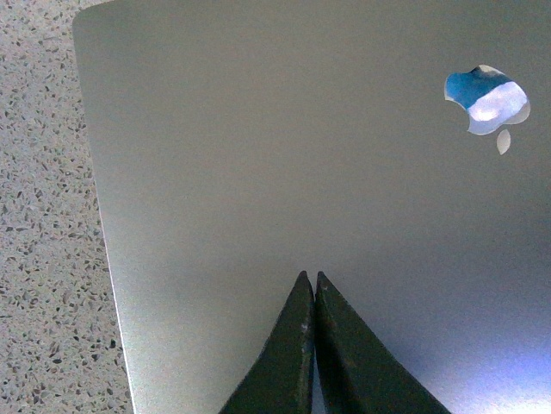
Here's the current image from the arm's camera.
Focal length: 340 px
Q1. What's the distance from my viewpoint to the spot at pixel (461, 365)? A rough figure will do.
A1. 9 centimeters.

Q2. What's the camera's distance to the spot at pixel (298, 316)? A rough figure will do.
A2. 8 centimeters.

Q3. Identify the one closer to the camera: the spot at pixel (326, 344) or the spot at pixel (486, 212).
A3. The spot at pixel (326, 344).

Q4. Estimate, in the real 3D scene, the distance from the spot at pixel (486, 212) to the spot at pixel (326, 344). A rough figure will do.
A4. 7 centimeters.

Q5. Please estimate how far the spot at pixel (404, 222) lies from the spot at pixel (465, 301). A rough figure will do.
A5. 3 centimeters.

Q6. How far from the camera would you say the spot at pixel (465, 301) is? A rough figure will do.
A6. 10 centimeters.

Q7. Less than 21 centimeters from the camera: is that where the spot at pixel (330, 228) is?
A7. Yes.

